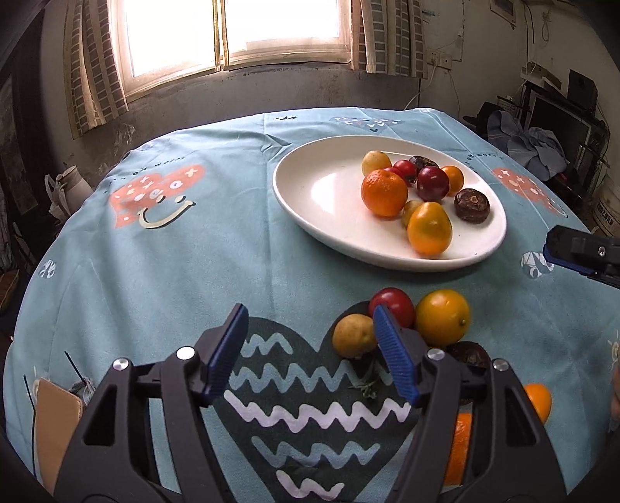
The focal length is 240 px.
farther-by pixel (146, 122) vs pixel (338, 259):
600 mm
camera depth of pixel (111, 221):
220 mm
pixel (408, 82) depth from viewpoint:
871 mm
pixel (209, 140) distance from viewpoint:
420 mm
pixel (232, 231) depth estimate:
216 mm
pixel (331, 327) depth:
149 mm
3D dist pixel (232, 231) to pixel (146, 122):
1047 mm
